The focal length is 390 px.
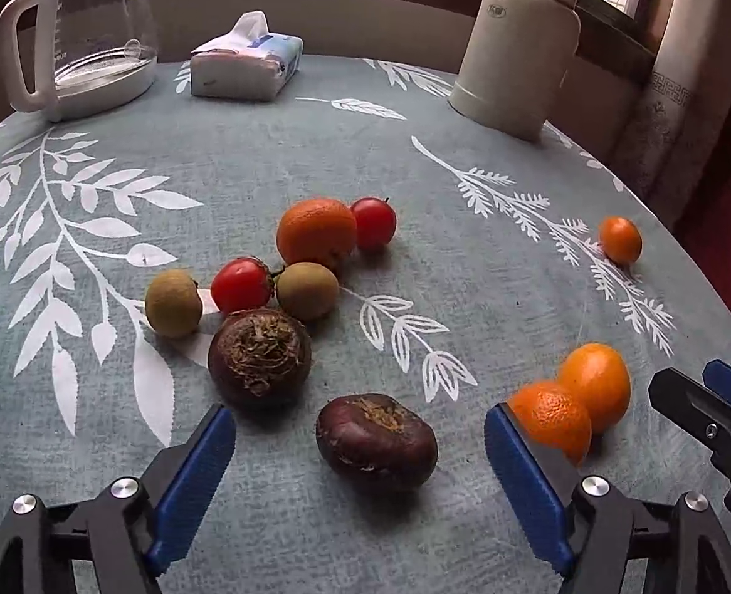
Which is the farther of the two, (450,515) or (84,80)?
(84,80)

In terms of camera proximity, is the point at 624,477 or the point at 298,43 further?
the point at 298,43

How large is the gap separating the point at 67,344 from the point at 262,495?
0.113 metres

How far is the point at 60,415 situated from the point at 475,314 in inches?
7.93

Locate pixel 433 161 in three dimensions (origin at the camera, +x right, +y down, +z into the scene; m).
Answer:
(0.055, -0.110, 0.298)

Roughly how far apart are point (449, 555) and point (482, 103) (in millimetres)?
437

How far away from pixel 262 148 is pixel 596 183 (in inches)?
13.69

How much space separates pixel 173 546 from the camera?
61mm

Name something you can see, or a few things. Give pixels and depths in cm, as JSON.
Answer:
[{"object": "grey-green leaf-print tablecloth", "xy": [298, 574], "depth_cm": 9.9}]

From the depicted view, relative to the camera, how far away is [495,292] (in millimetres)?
211

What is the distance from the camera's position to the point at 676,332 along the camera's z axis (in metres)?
0.225

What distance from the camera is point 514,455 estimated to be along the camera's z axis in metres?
0.090

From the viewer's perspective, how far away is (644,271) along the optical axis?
0.885 feet

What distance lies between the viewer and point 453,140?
0.338 meters

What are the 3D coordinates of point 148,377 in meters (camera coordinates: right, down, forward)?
(-0.089, 0.033, 0.138)

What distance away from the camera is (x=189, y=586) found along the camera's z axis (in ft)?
0.288

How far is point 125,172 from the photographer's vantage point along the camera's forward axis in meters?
0.224

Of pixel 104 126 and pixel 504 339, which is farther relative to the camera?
pixel 104 126
